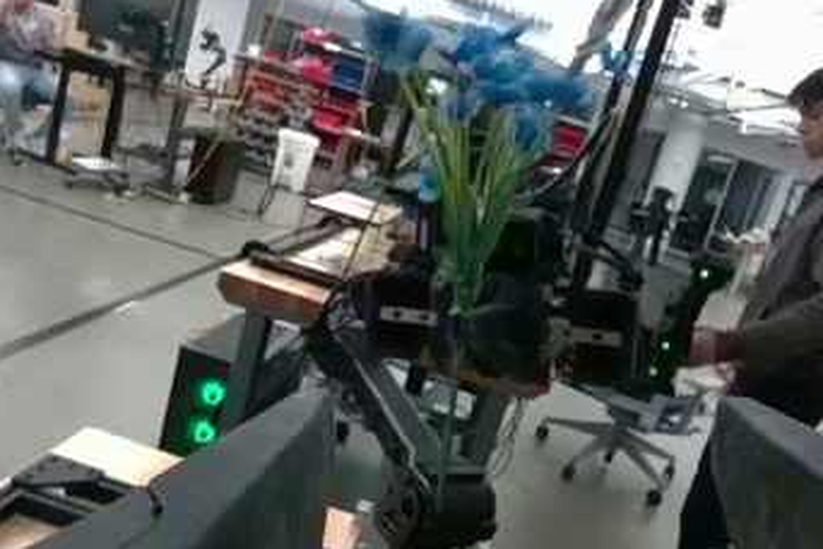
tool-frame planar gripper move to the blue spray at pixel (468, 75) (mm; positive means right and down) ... [-8, -18]
